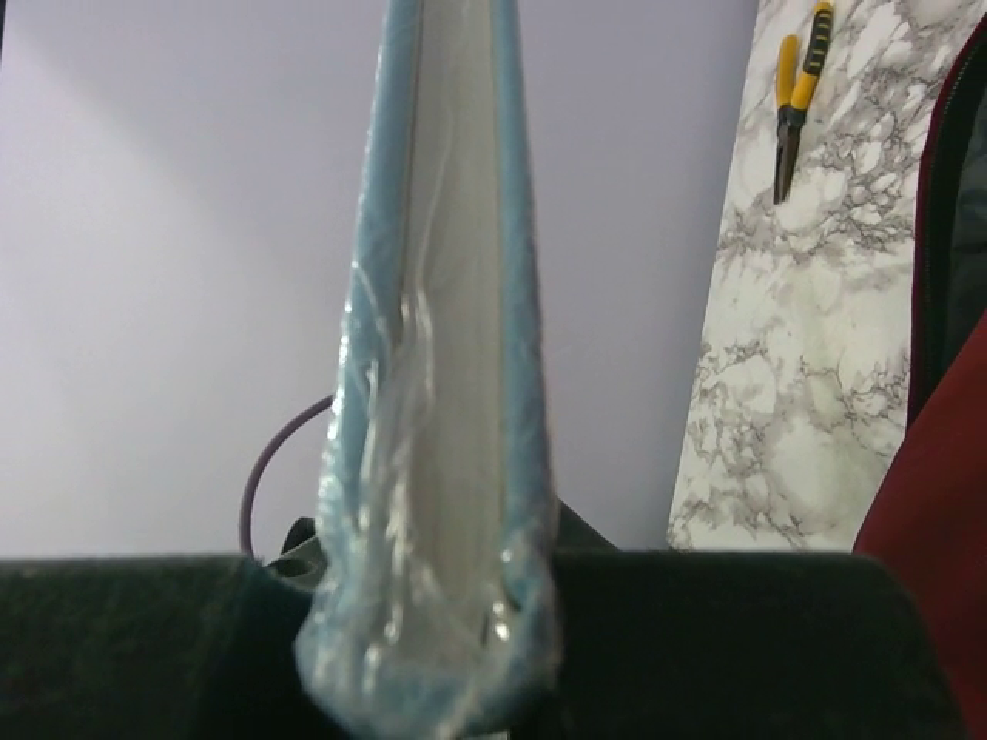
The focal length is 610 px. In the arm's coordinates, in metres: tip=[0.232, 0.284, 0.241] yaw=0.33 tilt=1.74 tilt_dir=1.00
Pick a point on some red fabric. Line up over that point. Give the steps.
Red fabric: at (922, 531)
Spot straight below the gripper: (966, 552)
Offset right in the image ~ 0.002 m
Offset up in the image ~ 0.013 m
Image right, in the arm's axes = (cos(yaw), sin(yaw)) = (cos(0.33), sin(0.33)) = (0.946, 0.324)
Image up, in the arm's axes = (-sin(yaw), cos(yaw)) = (-0.324, 0.946)
Move = offset right * image right + offset up * image up = 0.002 * (0.946, 0.324) + 0.013 * (-0.324, 0.946) = (-0.002, 0.013) m
Goal = tip + move = (0.232, 0.284) + (-0.002, 0.013) = (0.230, 0.297) m
Distance to move = sqrt((-0.002)**2 + 0.013**2) = 0.013 m
Lined up before moving (within 0.02 m)? 0.013 < 0.02, so yes
